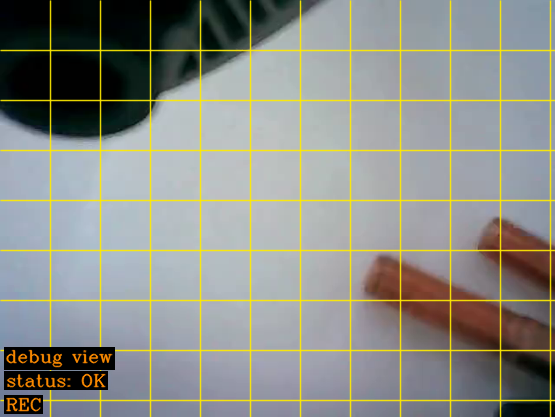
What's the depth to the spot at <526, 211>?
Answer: Roughly 17.6 centimeters.
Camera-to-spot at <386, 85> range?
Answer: Roughly 16.1 centimeters.
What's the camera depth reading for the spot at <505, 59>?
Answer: Roughly 15.7 centimeters.
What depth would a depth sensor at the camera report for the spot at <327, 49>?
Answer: Roughly 15.6 centimeters.
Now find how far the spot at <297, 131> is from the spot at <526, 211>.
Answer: Roughly 10.9 centimeters.
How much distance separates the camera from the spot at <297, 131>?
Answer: Roughly 16.9 centimeters.
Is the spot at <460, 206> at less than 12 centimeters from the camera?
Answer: No.
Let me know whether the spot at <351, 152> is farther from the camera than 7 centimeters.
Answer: Yes.
